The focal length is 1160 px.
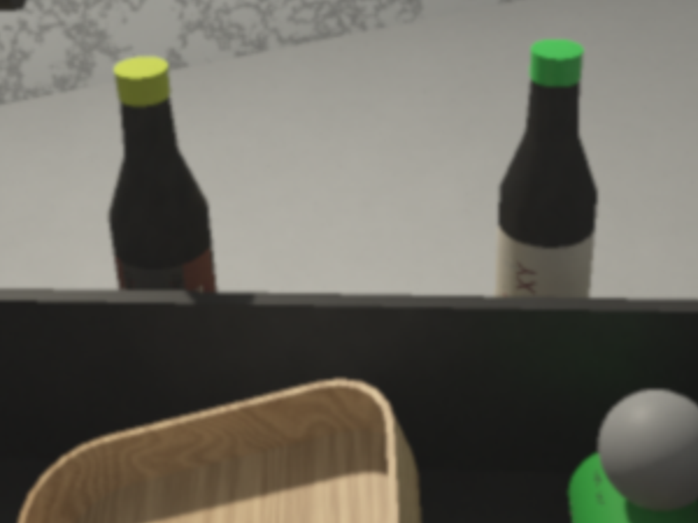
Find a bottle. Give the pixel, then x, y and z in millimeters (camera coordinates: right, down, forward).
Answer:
(547, 187), at (117, -44, 678)

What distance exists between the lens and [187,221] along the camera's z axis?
68.0 cm

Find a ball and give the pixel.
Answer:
[659, 449]

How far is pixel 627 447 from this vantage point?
1.803ft

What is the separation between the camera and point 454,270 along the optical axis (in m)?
2.46

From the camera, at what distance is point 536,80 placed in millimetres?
658

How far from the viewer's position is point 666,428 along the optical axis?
0.55 meters

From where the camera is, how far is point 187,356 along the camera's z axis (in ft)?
2.19

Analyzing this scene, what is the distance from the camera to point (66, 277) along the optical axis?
8.145 ft

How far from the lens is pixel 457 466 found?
0.70m
